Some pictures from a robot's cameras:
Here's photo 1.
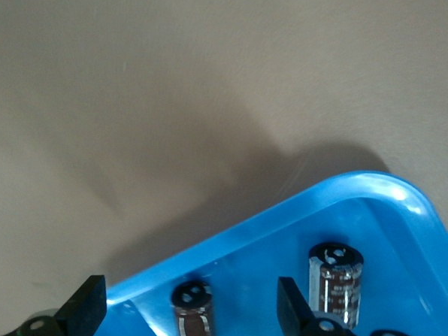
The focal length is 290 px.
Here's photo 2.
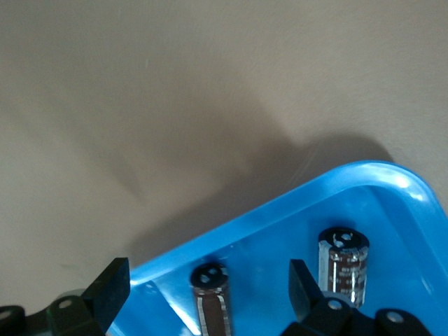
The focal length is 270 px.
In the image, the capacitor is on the right.
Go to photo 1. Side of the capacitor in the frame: right.
